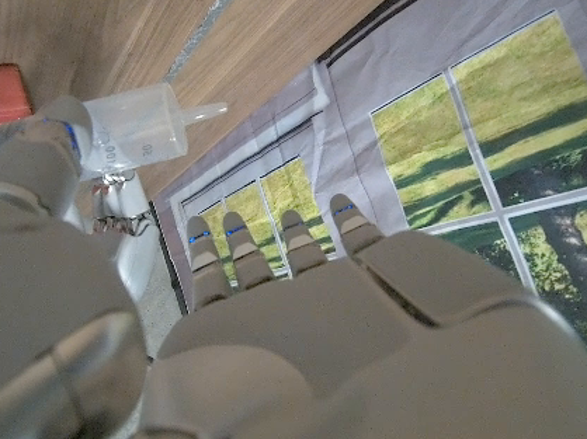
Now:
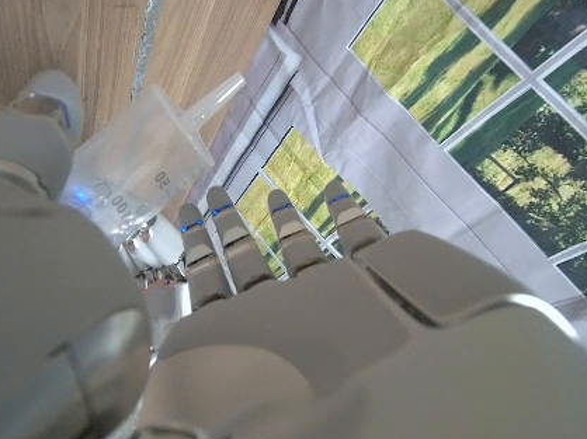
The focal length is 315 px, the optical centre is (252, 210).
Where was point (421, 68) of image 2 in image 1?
[420, 161]
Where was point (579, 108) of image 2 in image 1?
[526, 255]
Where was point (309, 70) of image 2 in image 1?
[331, 116]
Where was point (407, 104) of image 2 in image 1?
[398, 185]
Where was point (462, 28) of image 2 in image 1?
[463, 146]
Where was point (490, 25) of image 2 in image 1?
[484, 155]
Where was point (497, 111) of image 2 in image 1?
[465, 226]
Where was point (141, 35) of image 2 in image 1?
[198, 25]
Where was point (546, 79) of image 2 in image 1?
[511, 219]
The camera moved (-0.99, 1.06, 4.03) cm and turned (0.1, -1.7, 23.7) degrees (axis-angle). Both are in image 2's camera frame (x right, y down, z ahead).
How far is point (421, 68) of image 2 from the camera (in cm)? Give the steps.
Match in image 1: (420, 161)
Lens distortion: small, but non-square pixels can throw off triangulation
Depth ~ 41.4 cm
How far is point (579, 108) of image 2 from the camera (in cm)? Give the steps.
Match in image 1: (526, 255)
Lens distortion: small, but non-square pixels can throw off triangulation
Depth ~ 34.6 cm
